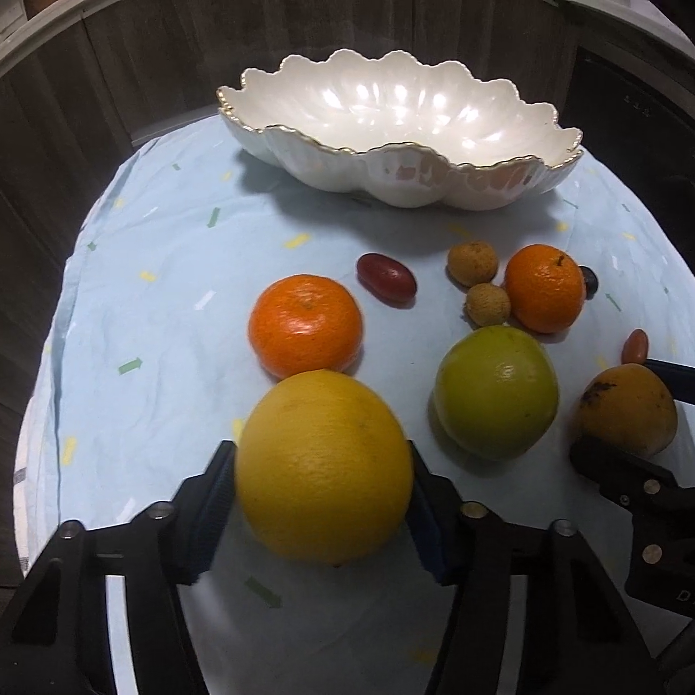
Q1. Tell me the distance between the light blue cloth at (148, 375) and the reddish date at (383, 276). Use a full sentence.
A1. The vector from the light blue cloth at (148, 375) to the reddish date at (383, 276) has a length of 12.3 centimeters.

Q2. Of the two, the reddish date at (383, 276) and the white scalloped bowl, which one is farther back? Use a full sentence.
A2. In terms of distance to the camera, between the reddish date at (383, 276) and the white scalloped bowl the larger belongs to the white scalloped bowl.

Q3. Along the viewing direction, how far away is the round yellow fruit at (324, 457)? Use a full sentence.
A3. In camera coordinates, the round yellow fruit at (324, 457) has a depth of 7.6 centimeters.

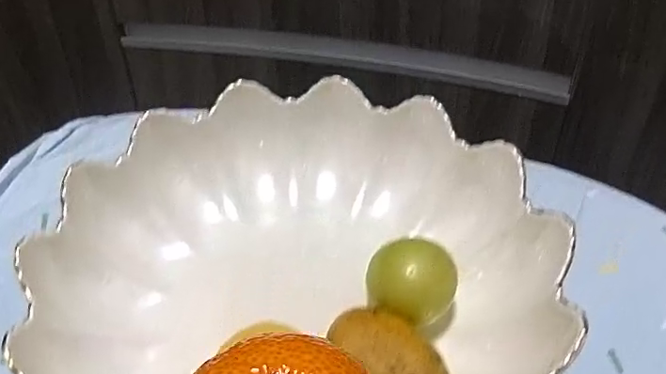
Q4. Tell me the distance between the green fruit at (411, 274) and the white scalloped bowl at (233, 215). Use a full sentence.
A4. The vector from the green fruit at (411, 274) to the white scalloped bowl at (233, 215) has a length of 13.6 centimeters.

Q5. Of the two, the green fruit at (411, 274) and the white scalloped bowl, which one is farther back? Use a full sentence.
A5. In terms of distance to the camera, between the green fruit at (411, 274) and the white scalloped bowl the larger belongs to the white scalloped bowl.

